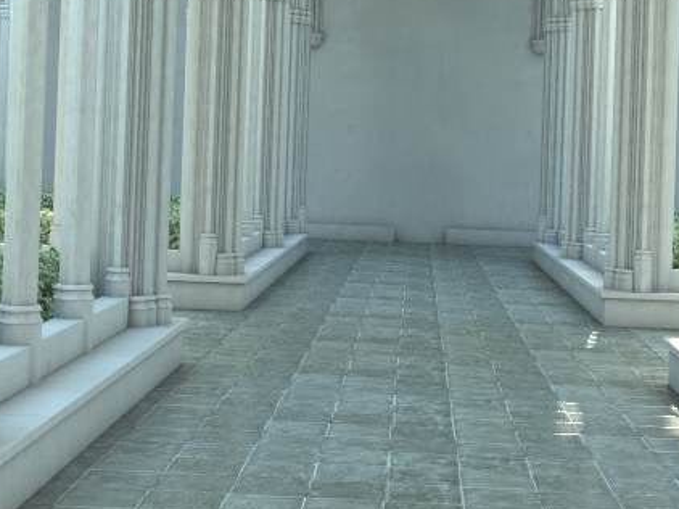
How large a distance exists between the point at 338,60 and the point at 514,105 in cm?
356

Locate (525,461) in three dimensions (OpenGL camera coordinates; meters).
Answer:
(1.06, -1.17, -8.24)

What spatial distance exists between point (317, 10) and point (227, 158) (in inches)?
511

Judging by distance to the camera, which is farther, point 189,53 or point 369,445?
point 189,53

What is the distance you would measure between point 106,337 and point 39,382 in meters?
1.91

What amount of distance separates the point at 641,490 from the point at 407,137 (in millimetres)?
20659

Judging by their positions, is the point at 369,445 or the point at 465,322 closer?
the point at 369,445

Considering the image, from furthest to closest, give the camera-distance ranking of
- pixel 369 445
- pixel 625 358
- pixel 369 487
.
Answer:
pixel 625 358
pixel 369 445
pixel 369 487

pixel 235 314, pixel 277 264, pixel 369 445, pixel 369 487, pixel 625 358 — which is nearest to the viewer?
pixel 369 487

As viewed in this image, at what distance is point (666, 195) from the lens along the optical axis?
49.8ft

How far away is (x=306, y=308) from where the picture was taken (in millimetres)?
15712

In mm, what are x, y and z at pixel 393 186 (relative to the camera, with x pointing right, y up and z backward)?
(1060, 1353, -28056)

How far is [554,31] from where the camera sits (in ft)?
75.8

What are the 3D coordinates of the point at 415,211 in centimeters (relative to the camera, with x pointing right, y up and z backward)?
(150, 85, -2807)

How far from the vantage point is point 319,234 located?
28056 millimetres

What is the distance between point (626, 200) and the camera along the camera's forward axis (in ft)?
49.8

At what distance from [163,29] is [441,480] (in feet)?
15.3

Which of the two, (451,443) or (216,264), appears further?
(216,264)

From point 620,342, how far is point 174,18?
557 centimetres

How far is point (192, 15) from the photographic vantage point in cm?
1534

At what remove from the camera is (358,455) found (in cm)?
825

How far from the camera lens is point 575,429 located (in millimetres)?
9266

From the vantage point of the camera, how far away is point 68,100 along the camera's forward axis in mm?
9248
